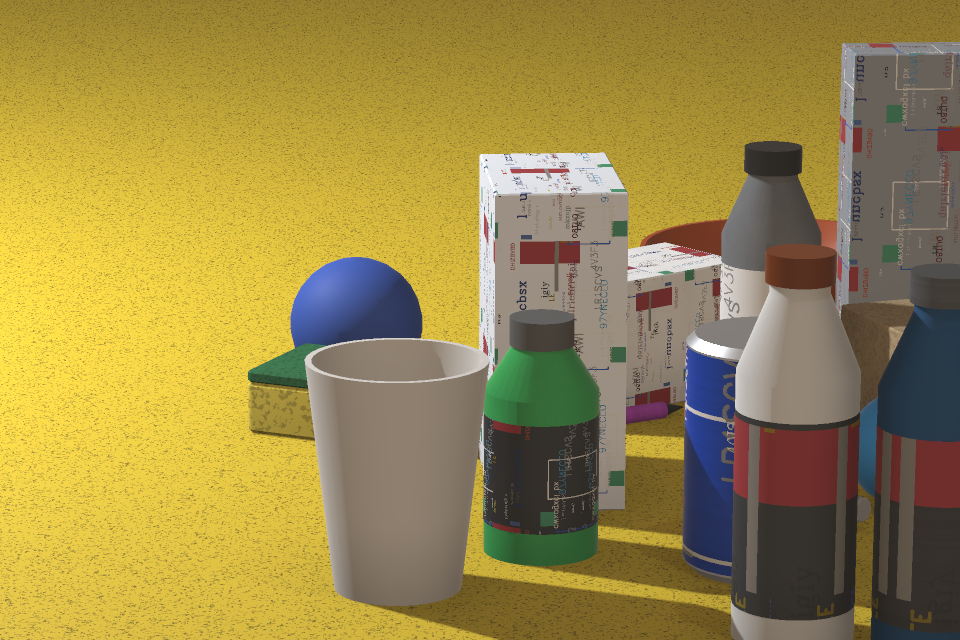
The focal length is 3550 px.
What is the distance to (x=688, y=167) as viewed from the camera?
2562 millimetres

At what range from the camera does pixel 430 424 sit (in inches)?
60.92

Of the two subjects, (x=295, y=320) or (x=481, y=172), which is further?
(x=295, y=320)

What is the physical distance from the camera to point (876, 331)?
72.16 inches

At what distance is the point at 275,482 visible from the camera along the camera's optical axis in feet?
5.79

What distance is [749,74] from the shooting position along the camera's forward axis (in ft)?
9.69

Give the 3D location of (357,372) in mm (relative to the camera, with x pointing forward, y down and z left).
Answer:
(1611, 24, 56)

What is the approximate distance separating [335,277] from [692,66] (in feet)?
3.69

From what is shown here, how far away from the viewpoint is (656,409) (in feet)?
6.16

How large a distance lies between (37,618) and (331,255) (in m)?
0.74

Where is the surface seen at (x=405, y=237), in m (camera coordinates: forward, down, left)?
(2.327, -0.054, 0.049)

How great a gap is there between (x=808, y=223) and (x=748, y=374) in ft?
1.14

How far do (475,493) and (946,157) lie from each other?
375 mm

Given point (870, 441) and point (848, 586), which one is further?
point (870, 441)

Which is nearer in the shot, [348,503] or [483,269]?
[348,503]

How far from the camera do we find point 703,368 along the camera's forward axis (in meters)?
1.59

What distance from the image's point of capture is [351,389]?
1.54 meters
